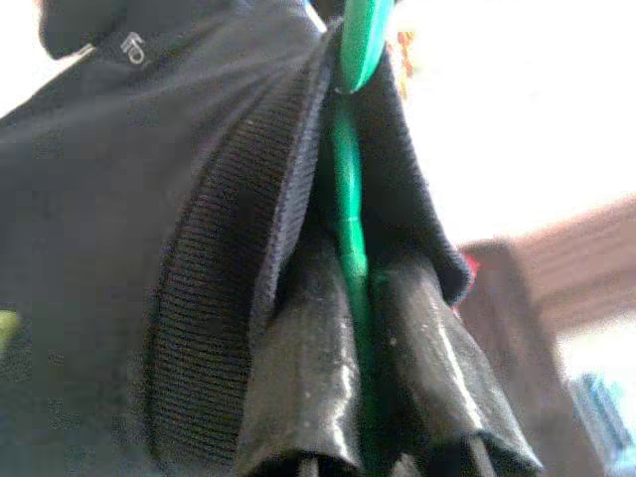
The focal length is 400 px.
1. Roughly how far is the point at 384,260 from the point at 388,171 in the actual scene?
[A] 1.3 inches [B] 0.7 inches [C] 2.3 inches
B
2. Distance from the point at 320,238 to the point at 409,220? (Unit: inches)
0.7 inches
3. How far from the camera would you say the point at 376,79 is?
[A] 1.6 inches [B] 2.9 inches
B
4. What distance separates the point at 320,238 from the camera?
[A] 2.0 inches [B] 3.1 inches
B
